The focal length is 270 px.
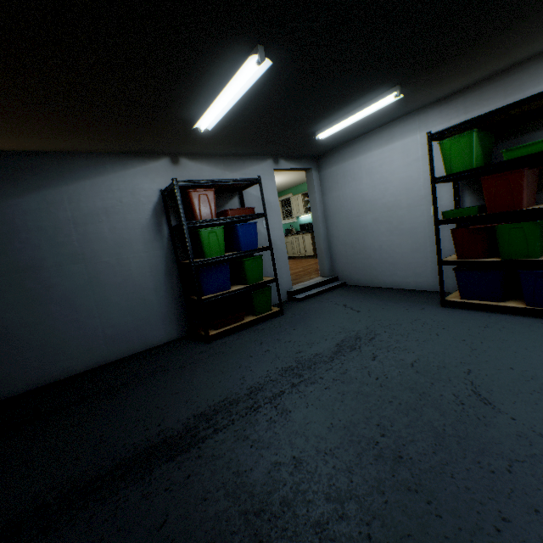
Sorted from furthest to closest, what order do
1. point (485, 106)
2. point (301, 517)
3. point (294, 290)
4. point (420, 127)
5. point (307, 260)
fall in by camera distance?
1. point (307, 260)
2. point (294, 290)
3. point (420, 127)
4. point (485, 106)
5. point (301, 517)

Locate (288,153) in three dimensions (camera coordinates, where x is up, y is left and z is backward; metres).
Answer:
(1.99, -0.29, -4.56)

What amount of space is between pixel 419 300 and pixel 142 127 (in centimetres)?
386

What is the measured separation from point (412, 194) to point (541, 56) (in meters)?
1.69

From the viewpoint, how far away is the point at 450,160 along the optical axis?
2906 millimetres

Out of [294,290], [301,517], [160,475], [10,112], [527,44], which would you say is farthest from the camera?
[294,290]

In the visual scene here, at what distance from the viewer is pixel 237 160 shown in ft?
13.8

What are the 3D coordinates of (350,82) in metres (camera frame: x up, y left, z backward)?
(1.79, -0.75, -2.57)

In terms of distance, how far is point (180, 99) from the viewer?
2359mm

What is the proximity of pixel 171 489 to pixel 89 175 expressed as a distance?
3258mm

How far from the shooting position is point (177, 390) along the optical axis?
237 centimetres

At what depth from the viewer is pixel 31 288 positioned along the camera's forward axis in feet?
9.46

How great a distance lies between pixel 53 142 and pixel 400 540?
12.9 feet

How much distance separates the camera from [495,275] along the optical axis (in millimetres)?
2818

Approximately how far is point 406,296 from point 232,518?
3483 millimetres

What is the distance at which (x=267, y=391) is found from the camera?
6.97ft

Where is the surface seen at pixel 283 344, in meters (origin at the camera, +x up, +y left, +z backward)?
(-0.80, -0.13, -2.94)

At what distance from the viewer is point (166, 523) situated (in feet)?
4.03

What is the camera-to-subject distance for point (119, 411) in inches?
86.8

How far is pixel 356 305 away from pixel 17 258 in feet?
13.2

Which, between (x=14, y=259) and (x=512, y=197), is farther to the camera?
(x=14, y=259)

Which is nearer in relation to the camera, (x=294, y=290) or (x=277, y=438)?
(x=277, y=438)

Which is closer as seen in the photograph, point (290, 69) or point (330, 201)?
point (290, 69)
